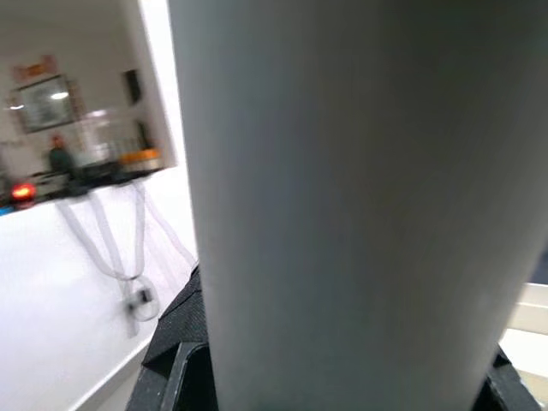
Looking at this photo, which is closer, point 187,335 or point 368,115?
point 368,115

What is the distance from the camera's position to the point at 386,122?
49 millimetres

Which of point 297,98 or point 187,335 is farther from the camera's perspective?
point 187,335

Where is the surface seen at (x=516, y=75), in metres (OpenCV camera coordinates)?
(0.035, -0.018, 0.050)

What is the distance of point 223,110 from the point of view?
53mm

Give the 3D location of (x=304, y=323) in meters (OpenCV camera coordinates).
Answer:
(0.005, 0.020, 0.058)

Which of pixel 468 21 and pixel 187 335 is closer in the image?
pixel 468 21

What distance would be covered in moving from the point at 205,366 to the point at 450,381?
0.151 feet

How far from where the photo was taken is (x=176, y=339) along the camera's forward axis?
7.2 centimetres

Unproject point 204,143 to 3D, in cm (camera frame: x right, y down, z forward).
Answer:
(-1.1, -1.0, 5.7)

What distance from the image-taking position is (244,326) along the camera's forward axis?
61 millimetres

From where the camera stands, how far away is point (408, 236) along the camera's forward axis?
5.2 centimetres

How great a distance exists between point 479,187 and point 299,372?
4.3 cm

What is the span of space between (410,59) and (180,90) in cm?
3.6

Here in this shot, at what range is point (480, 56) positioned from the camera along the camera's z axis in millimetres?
49

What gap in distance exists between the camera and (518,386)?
0.211 ft

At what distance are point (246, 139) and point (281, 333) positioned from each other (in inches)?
1.32

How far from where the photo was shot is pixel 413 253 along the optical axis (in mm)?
52

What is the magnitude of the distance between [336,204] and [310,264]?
0.011m

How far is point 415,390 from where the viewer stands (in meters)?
0.060
